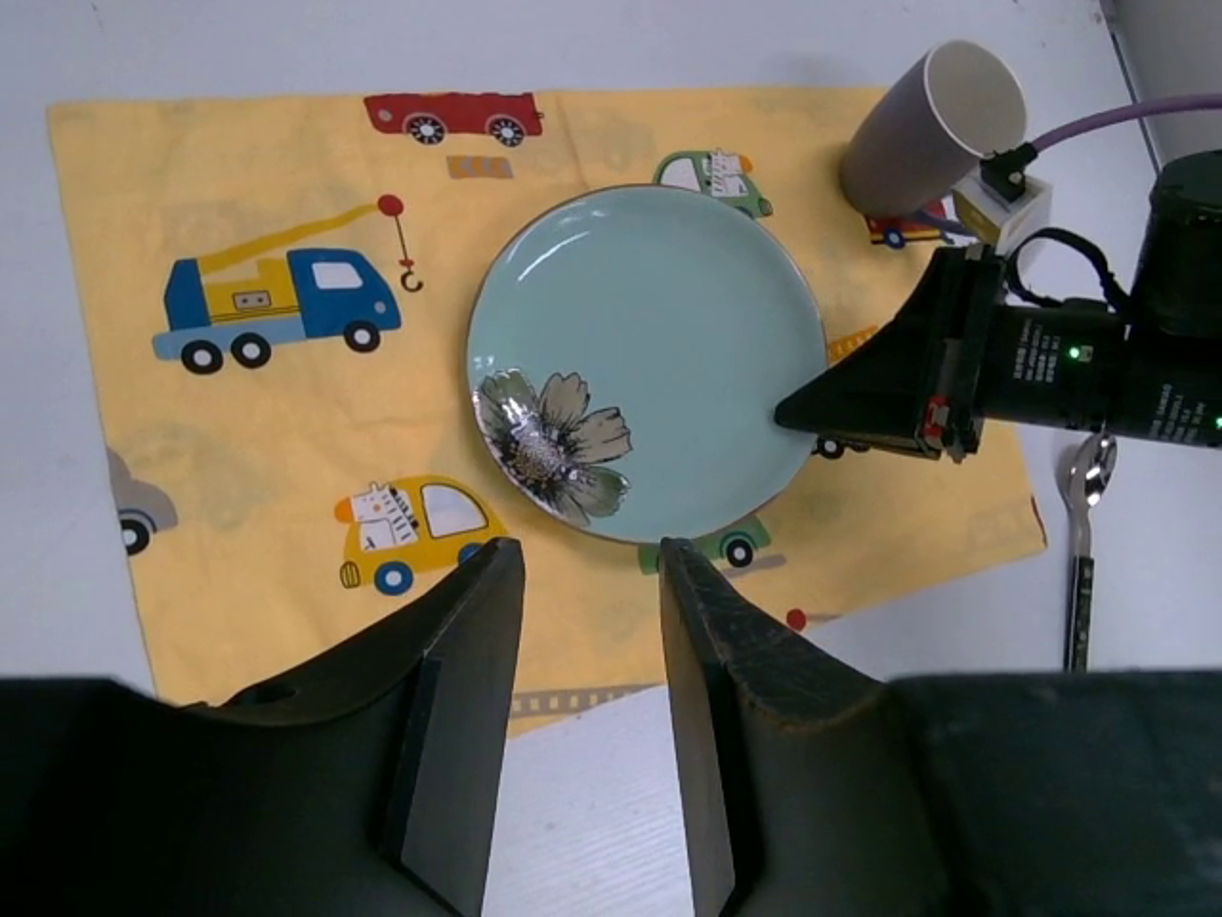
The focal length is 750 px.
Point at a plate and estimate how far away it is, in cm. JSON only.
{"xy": [646, 325], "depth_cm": 45.4}
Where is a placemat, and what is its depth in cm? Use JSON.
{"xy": [281, 256], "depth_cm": 39.1}
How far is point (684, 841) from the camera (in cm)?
41.3
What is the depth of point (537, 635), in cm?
40.3
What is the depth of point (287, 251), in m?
0.392
